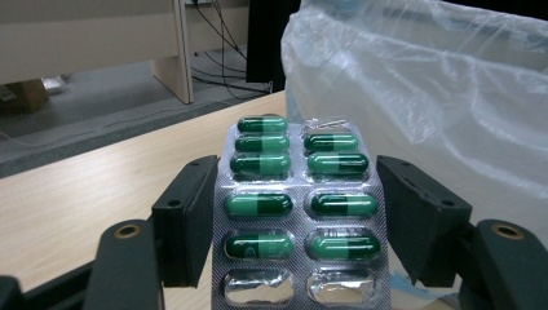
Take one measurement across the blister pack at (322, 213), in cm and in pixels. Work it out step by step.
Physical size: about 4.9 cm
Edges: (213, 213), (384, 213)
Apparent size = 384 - 213 = 171 px
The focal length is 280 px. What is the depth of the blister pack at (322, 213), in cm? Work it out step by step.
Depth = focal length * physical size / apparent size = 280 * 4.9 / 171 = 8.0 cm
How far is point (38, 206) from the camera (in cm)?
33.4
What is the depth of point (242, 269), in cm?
7.4
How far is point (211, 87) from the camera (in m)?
1.986
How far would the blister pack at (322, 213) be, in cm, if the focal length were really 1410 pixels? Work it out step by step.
Depth = focal length * physical size / apparent size = 1410 * 4.9 / 171 = 40.4 cm
